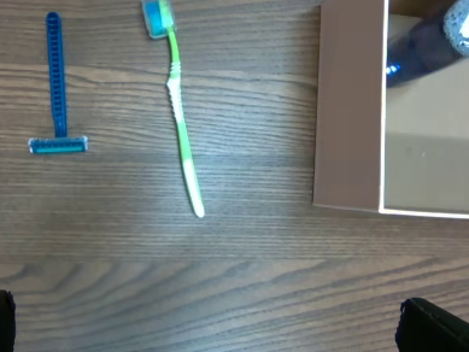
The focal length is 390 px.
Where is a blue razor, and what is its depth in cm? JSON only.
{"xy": [60, 145], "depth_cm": 30.6}
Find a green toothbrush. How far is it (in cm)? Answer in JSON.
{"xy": [157, 9], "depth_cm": 32.1}
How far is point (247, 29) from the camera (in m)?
0.345
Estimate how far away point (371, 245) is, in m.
0.352
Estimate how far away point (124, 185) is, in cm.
32.3
